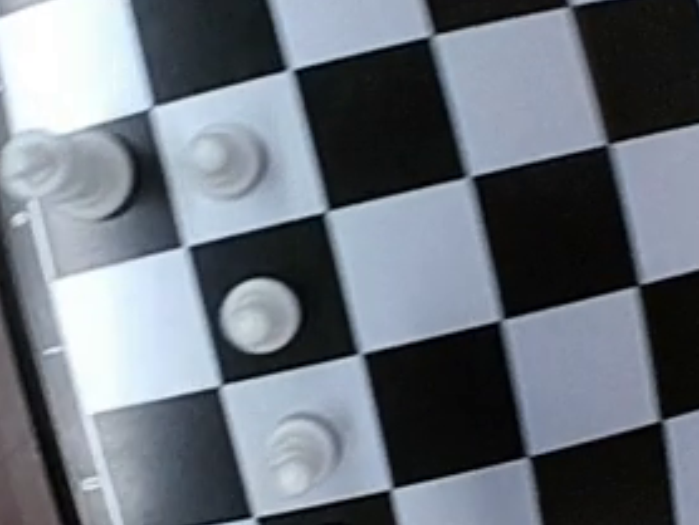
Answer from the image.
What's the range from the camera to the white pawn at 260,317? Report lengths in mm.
It's 179 mm away.
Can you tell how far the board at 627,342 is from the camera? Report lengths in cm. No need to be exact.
Estimated at 18 cm.
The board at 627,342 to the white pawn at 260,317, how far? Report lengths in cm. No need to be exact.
Best guess: 8 cm.
